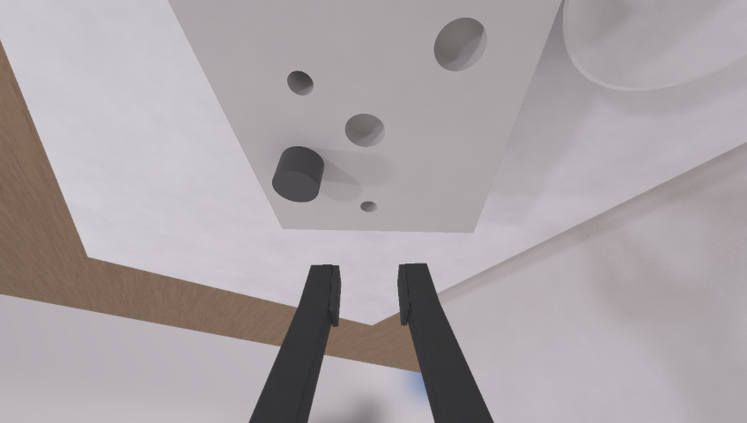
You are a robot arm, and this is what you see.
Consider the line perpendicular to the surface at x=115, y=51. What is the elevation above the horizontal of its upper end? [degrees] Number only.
90
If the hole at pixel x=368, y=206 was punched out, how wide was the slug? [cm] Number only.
1.4
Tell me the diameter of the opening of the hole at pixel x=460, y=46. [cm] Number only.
2.4
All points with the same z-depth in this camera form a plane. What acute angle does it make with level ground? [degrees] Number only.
52
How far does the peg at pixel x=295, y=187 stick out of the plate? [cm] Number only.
2.3
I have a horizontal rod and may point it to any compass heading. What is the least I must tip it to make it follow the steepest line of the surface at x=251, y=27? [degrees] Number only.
0
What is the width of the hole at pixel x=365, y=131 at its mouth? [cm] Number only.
2.5
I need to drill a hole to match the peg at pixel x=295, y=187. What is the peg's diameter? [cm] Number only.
3.0
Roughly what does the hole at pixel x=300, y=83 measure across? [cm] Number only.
1.4
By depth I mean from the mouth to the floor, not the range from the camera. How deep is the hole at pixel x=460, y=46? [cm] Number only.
1.3
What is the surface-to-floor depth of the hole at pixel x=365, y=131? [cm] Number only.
1.4
